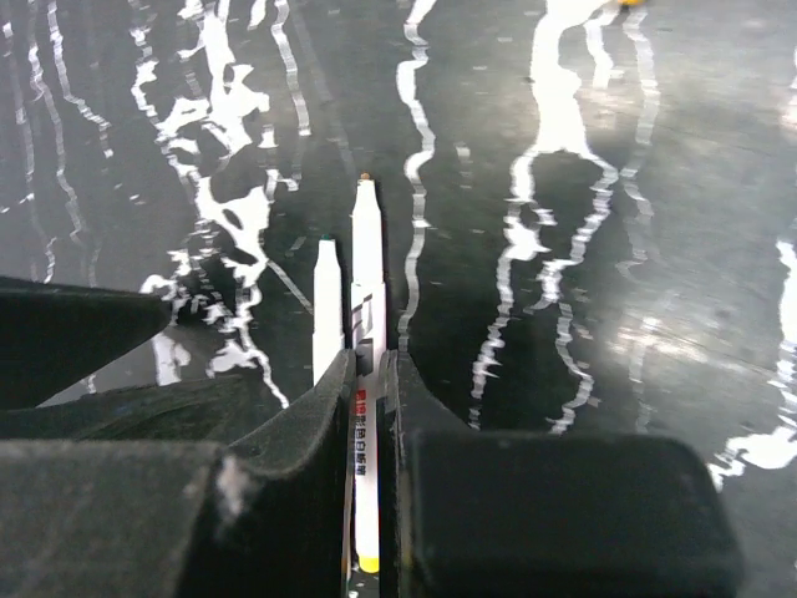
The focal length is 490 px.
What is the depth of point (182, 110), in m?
0.16
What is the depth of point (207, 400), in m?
0.14
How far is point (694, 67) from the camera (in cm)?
10.9
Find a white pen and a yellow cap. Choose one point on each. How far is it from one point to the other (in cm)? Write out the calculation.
White pen: at (369, 318), depth ≈ 14.8 cm
Yellow cap: at (369, 563), depth ≈ 16.2 cm
Gap in the image plane ≈ 8.2 cm
Depth gap = 16.2 − 14.8 = 1.4 cm
Total distance = √(gap in the image plane² + depth gap²) = √(8.2² + 1.4²) = 8.3 cm
